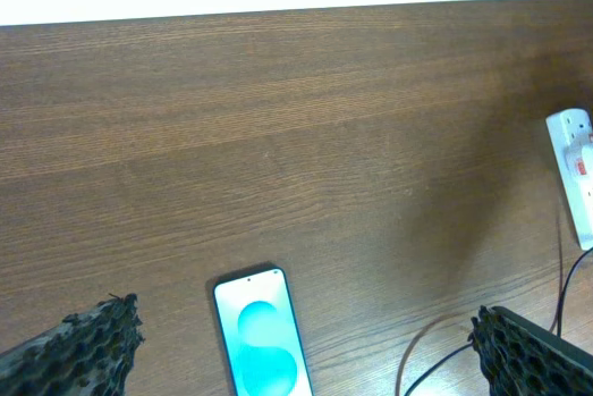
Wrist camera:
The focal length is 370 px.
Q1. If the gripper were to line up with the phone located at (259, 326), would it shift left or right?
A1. The phone located at (259, 326)? left.

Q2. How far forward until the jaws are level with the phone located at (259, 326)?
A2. 21 centimeters from the fingertips.

